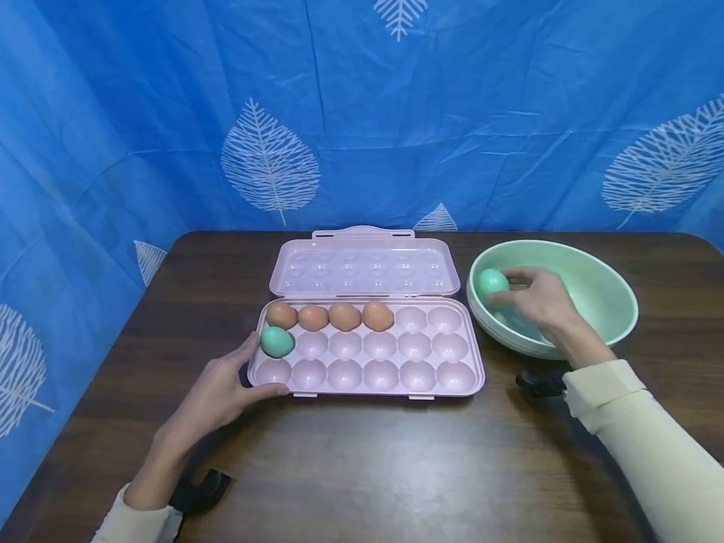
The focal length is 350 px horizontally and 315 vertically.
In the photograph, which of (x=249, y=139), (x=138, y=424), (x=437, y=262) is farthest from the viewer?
(x=437, y=262)

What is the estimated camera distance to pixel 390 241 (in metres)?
0.665

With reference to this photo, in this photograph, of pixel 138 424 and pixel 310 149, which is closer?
pixel 138 424

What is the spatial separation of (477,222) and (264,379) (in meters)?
0.488

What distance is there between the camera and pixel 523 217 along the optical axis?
26.70 inches

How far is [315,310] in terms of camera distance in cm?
51.8

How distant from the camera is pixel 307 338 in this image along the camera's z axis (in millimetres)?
510

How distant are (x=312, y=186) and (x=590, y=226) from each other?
0.518m

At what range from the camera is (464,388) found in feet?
1.522

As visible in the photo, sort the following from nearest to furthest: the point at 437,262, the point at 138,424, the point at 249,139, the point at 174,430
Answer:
the point at 174,430
the point at 138,424
the point at 249,139
the point at 437,262

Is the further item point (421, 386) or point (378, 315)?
point (378, 315)

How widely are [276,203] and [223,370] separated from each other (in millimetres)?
365

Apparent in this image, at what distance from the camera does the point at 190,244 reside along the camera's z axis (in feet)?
2.288

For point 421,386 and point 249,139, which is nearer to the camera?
point 421,386

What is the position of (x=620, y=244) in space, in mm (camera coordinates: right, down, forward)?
(475, -56, 694)

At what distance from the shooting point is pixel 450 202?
0.655m

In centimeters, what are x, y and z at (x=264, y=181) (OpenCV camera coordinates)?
(-16.9, -17.3, 59.8)

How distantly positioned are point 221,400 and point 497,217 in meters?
0.571

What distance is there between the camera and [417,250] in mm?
654

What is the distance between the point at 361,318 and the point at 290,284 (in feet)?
0.464

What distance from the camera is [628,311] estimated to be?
0.483m

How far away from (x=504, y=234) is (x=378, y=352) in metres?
0.397

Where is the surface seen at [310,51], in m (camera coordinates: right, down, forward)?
(-0.065, -0.310, 0.444)
